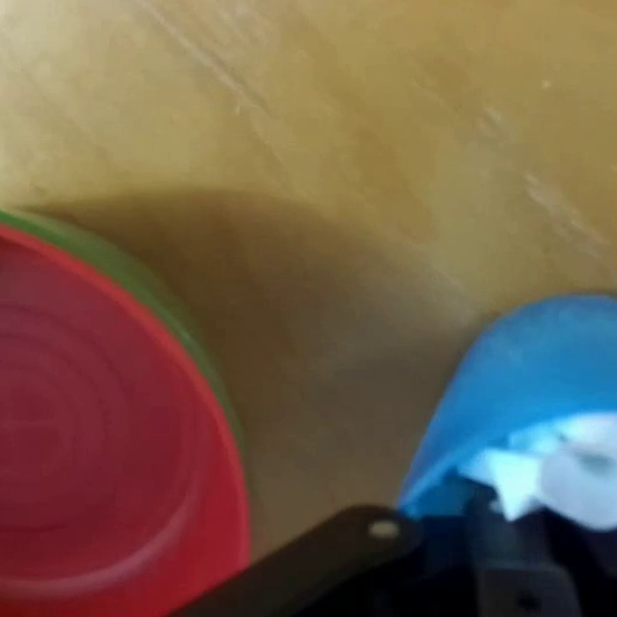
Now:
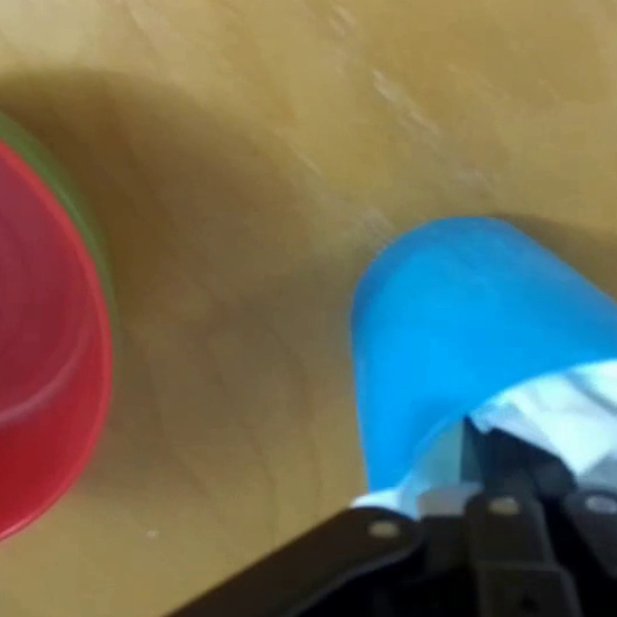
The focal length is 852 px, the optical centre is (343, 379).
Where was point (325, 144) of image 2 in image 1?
[470, 258]
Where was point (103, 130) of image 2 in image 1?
[219, 254]
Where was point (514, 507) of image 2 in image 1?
on the gripper
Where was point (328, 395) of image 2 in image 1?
hidden
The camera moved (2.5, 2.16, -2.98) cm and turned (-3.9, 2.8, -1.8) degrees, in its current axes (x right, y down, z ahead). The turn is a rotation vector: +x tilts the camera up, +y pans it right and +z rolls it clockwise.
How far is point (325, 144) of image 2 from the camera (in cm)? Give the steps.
In image 1: (470, 258)
Lens distortion: small
Without the rotation = (470, 258) rotated by (3.9, -2.8, 1.8) degrees = (434, 203)
Shift in x = 434 - 325 = 109 px
Pixels from centre = 434 - 343 = 91 px
Depth = (focal length * move right - pixels from centre * move ahead) / shift = (852 * 2.5 - 91 * (-2.98)) / 109 = (2130 - (-271.18)) / 109 = 2401.18 / 109 = 22.0 cm
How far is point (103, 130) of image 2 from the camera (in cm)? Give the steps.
In image 1: (219, 254)
Lens distortion: small
Without the rotation = (219, 254) rotated by (3.9, -2.8, 1.8) degrees = (179, 188)
Shift in x = 179 - 103 = 76 px
Pixels from centre = 179 - 343 = -164 px
Depth = (focal length * move right - pixels from centre * move ahead) / shift = (852 * 2.5 - (-164) * (-2.98)) / 76 = (2130 - 488.72) / 76 = 1641.28 / 76 = 21.6 cm
